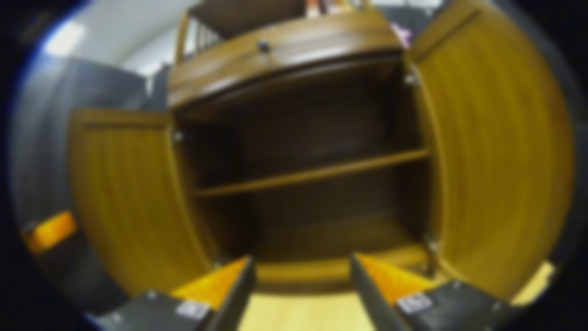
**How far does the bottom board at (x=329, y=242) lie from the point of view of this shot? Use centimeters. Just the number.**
62.1

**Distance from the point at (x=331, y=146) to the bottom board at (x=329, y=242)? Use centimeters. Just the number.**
39.3

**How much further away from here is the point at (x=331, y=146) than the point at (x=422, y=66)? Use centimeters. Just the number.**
47.3

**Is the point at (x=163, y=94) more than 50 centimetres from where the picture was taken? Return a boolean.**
True

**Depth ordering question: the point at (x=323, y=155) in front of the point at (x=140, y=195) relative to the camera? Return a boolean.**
False

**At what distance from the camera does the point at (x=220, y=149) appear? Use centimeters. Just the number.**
64.9

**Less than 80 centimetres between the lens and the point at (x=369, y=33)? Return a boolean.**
True

